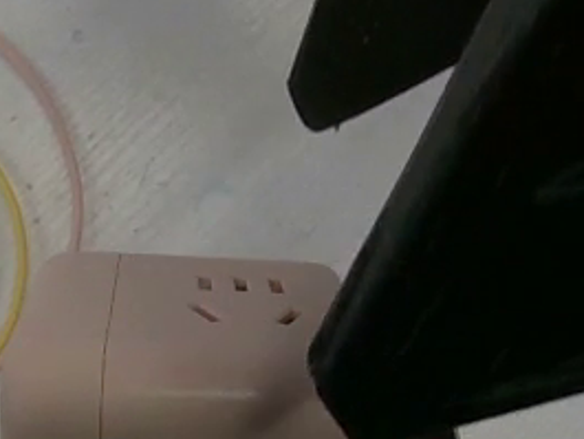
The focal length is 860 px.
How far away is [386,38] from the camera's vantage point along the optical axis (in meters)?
0.17

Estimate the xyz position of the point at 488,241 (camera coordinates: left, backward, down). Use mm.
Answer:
(-18, -80, 2)

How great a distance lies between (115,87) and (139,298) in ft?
0.47

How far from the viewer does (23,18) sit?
260mm

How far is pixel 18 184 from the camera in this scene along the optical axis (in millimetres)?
254

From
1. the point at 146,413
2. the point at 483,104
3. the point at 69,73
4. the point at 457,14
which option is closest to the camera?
the point at 483,104

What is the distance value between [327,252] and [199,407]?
0.16 metres

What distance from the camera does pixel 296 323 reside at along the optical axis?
13.1cm

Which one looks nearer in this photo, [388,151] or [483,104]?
[483,104]

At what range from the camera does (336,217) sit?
273 millimetres

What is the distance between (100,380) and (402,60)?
9.0 centimetres

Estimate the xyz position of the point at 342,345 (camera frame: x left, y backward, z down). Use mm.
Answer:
(-5, -89, 13)

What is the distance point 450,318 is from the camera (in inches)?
3.34

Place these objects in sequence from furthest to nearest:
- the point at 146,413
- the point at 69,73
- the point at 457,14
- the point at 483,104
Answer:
the point at 69,73, the point at 457,14, the point at 146,413, the point at 483,104

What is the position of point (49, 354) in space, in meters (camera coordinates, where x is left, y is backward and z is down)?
(0.034, -0.118, 0.019)

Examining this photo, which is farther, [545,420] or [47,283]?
[545,420]

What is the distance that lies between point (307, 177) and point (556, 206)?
0.641 feet

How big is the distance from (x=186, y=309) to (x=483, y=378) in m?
0.06

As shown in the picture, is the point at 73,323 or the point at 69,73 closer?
the point at 73,323

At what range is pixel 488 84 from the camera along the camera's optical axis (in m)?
0.07

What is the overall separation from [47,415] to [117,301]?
0.02 m

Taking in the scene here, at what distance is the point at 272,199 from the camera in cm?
26.9

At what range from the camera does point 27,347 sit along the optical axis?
0.387 ft
